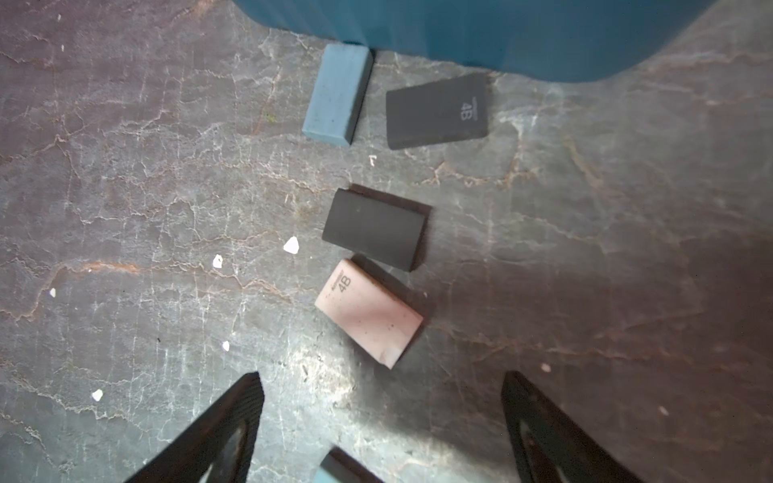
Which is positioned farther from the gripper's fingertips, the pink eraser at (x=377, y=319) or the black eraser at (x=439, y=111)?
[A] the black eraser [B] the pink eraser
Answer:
A
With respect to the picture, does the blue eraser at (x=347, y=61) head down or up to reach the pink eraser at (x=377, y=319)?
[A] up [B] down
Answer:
B
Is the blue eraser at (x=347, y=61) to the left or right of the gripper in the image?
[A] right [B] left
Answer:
B
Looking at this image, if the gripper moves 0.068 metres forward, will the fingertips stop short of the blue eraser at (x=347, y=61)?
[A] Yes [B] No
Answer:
A
